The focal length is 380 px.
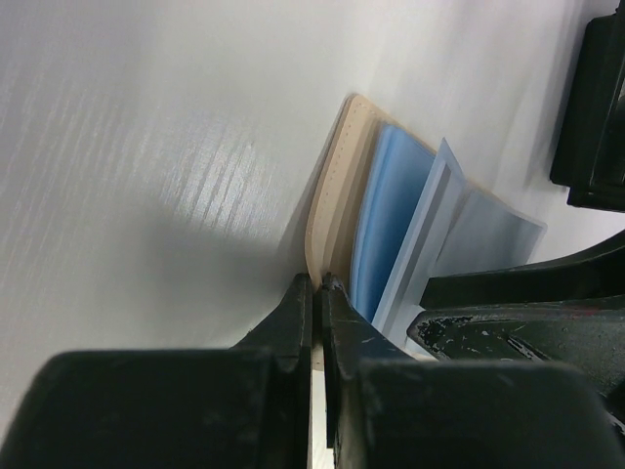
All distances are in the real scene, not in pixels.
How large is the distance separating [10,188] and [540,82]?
0.249 m

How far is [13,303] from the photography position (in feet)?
0.309

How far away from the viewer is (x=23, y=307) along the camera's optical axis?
0.314 ft

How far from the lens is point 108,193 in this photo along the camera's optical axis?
0.330 feet

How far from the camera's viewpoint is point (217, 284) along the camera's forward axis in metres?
0.127

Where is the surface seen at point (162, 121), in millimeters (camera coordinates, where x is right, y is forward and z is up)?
(-42, 104, 31)

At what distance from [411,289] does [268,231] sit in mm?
79

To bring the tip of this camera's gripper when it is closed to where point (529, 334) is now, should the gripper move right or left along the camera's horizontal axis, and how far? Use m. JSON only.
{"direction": "right", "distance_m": 0.076}

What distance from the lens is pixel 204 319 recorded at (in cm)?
12.8

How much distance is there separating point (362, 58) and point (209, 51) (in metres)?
0.058

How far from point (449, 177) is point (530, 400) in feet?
0.513

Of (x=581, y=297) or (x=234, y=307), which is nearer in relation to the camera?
(x=234, y=307)

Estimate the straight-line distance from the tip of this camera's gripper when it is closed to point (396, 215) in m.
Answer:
0.044

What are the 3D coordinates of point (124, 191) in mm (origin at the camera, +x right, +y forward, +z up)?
(-52, 103, 12)

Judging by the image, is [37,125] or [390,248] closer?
[37,125]

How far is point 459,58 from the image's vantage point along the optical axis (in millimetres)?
169

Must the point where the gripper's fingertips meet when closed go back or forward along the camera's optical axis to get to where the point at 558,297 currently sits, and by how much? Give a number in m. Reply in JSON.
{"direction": "forward", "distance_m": 0.025}

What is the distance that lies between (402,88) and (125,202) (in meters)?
0.112

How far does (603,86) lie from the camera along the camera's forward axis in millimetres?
213

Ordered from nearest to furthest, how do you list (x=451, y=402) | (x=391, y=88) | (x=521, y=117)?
(x=451, y=402), (x=391, y=88), (x=521, y=117)

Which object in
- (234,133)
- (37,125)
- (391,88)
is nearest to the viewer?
(37,125)

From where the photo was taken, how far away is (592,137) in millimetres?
221

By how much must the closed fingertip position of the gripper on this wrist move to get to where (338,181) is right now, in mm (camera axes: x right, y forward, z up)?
(7, -7, 39)

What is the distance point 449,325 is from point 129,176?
4.79 inches

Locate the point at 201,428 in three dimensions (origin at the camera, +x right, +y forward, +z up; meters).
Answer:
(-0.009, 0.030, -0.015)

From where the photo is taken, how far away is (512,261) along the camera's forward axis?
0.825ft

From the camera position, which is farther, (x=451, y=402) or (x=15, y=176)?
(x=15, y=176)
